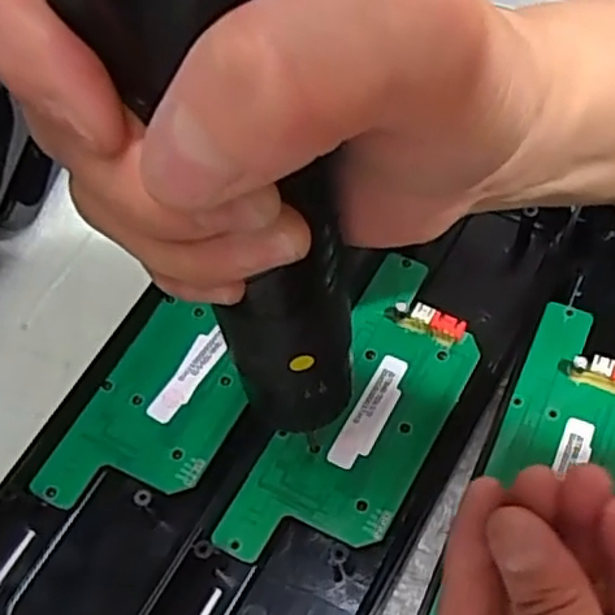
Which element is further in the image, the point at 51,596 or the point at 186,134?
the point at 51,596

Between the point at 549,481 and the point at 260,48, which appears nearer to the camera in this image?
the point at 260,48

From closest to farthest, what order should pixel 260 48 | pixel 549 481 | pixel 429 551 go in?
1. pixel 260 48
2. pixel 549 481
3. pixel 429 551

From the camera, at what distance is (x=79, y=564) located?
10.45 inches

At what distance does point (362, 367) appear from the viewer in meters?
0.287

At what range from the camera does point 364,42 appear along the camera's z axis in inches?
4.25

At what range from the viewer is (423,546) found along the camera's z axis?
257 mm

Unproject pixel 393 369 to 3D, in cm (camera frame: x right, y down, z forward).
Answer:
(3.4, 2.5, 28.4)

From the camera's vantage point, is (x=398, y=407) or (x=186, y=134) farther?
(x=398, y=407)

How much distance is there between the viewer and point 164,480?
27.1 cm

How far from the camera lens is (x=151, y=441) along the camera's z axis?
27.8cm

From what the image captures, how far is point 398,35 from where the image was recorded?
0.110 m

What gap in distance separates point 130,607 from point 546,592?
158mm

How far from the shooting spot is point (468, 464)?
0.887 feet

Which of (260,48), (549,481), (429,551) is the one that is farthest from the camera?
(429,551)

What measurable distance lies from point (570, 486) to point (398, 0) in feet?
0.372

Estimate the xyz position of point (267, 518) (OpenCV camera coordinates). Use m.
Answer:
(-0.014, 0.076, 0.259)

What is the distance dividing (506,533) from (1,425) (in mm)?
216

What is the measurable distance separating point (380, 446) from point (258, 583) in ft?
0.217

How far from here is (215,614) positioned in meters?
0.248

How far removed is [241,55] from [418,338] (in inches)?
7.82

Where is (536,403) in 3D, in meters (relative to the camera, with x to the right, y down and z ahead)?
(0.086, 0.037, 0.269)

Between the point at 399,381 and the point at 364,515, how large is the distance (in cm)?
5.5
